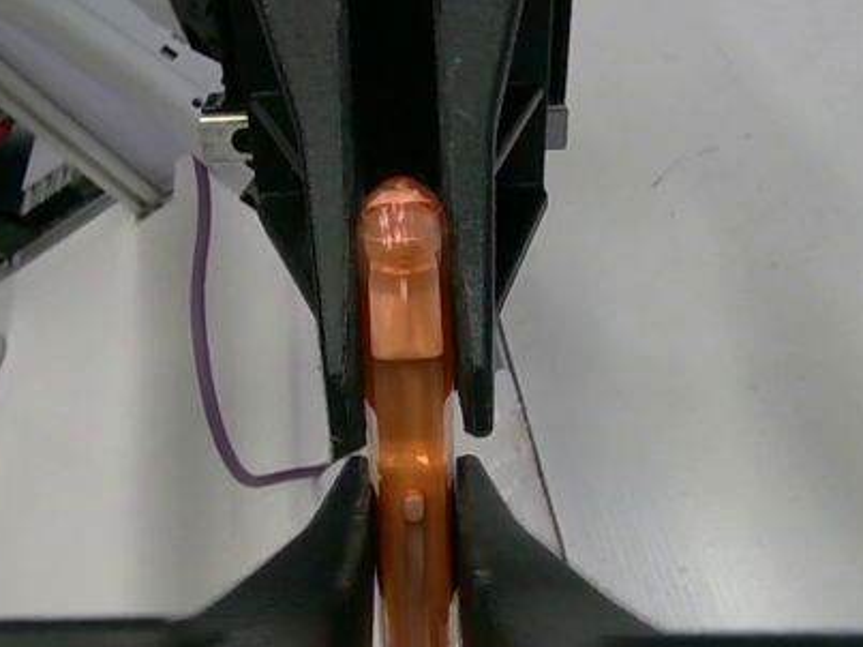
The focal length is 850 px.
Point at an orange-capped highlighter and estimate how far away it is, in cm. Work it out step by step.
Location: (403, 236)
Edges: (372, 429), (449, 427)
Size in pixels = √((449 - 372)² + (429 - 427)²) = 77 px
Physical size ≈ 1.1 cm
Distance = focal length · physical size / size in pixels = 850 · 1.1 / 77 = 12.1 cm
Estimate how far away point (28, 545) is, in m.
0.64
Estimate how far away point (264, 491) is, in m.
0.53
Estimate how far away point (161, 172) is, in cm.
78.9
